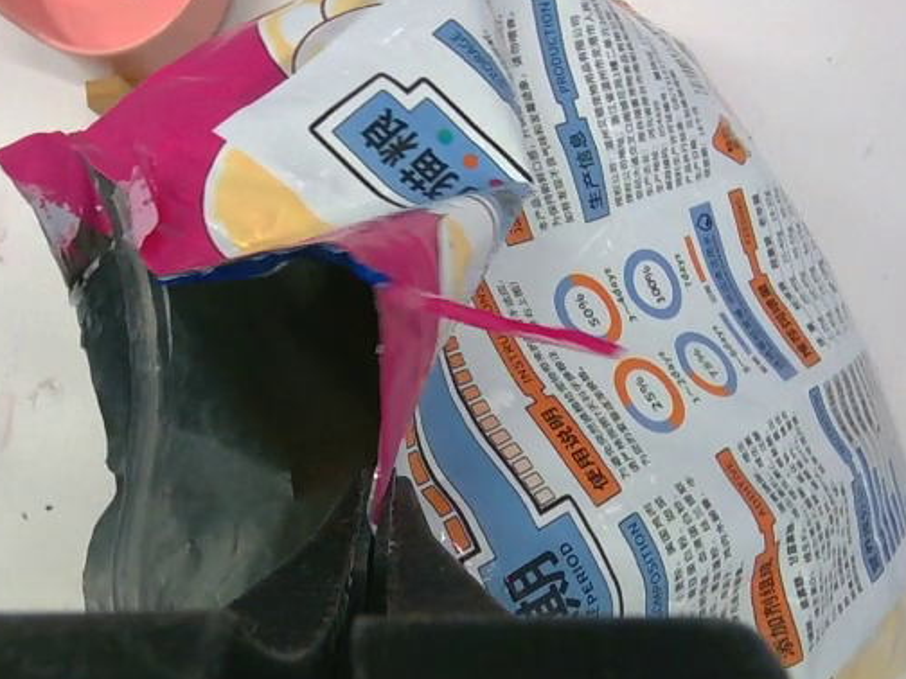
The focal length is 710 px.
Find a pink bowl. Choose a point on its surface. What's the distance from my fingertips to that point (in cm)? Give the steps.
Where the fingertips would meet: at (382, 492), depth ≈ 14.9 cm
Pink bowl: at (137, 17), depth ≈ 40.2 cm
Forward = object depth − fingertip depth = 40.2 − 14.9 = 25.3 cm
Right of the fingertips ≈ -15.2 cm
Down from the fingertips ≈ -24.0 cm
Total distance = √(forward² + right² + down²) = √(25.3² + (-15.2)² + (-24.0)²) = 38.0 cm
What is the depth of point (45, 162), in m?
0.148
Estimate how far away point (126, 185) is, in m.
0.147
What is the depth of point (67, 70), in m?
0.438
